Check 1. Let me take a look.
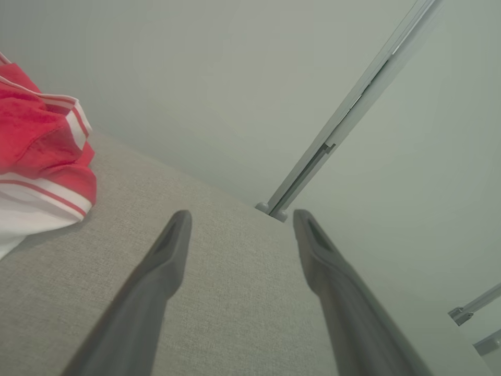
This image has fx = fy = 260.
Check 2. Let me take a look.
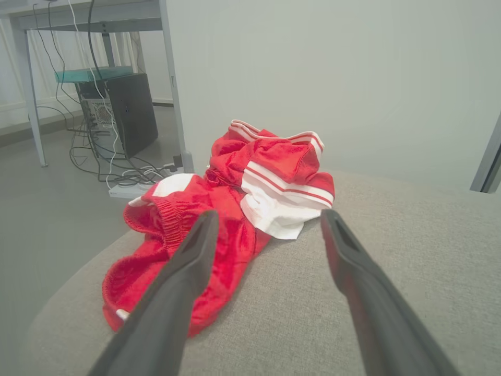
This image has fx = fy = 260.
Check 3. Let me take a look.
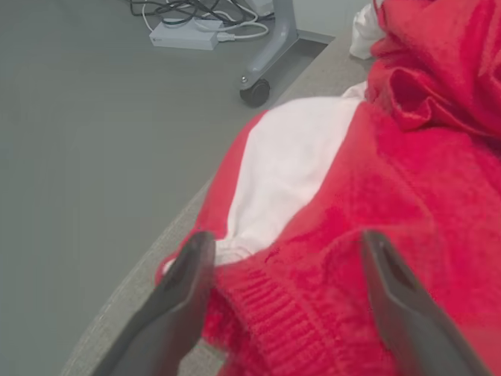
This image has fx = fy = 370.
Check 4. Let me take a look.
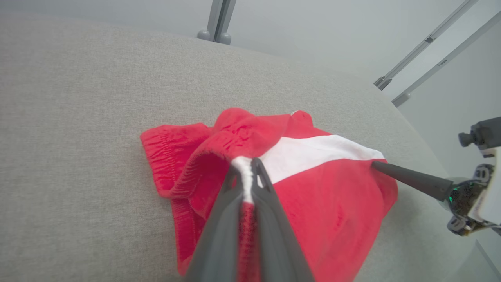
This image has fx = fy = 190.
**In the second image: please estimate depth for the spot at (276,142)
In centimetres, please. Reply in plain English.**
Its depth is about 34.0 cm.

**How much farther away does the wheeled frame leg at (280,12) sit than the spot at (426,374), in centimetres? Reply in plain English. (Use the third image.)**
69.9 cm.

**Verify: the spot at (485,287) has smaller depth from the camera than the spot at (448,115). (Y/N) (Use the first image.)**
N

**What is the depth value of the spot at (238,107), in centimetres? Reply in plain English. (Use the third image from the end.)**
Around 83.6 cm.

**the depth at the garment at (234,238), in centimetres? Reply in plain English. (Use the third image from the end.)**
I'd estimate 27.0 cm.

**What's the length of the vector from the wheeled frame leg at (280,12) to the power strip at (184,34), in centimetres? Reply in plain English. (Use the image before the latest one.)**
Estimated: 30.6 cm.

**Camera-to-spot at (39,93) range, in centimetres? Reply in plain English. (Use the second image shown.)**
It's 191.7 cm away.

